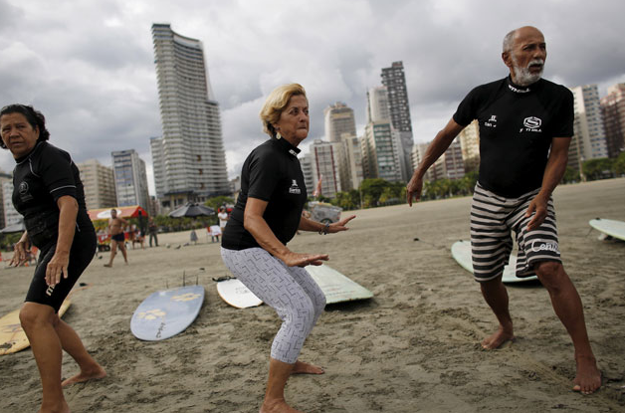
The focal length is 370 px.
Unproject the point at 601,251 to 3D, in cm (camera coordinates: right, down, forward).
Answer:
(486, 76, 615)

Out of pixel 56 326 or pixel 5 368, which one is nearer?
pixel 56 326

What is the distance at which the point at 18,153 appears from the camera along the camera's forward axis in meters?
2.54

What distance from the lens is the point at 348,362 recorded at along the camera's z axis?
9.64ft

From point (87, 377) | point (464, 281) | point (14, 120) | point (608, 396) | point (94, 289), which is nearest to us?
point (608, 396)

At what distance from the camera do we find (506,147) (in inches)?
98.3

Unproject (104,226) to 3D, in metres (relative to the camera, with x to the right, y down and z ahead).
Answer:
(-29.24, 2.84, 52.28)

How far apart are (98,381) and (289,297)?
206cm

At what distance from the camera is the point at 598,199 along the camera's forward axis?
61.7ft

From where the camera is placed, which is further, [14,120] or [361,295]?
[361,295]

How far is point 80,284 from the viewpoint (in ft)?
27.1

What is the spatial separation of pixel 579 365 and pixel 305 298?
172 centimetres

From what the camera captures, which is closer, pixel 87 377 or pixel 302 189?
pixel 302 189

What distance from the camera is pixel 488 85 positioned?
2.70 meters

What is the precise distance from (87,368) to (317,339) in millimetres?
1971

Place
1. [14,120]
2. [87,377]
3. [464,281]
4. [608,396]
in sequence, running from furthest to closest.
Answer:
1. [464,281]
2. [87,377]
3. [14,120]
4. [608,396]

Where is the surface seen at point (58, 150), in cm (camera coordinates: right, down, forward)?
(-178, -39, 260)

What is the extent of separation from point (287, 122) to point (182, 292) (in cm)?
417

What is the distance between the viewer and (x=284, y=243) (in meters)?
2.41

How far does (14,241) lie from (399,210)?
59548mm

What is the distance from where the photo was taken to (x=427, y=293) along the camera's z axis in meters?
4.77

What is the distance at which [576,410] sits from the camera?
1914 millimetres

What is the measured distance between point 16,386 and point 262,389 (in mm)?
2179
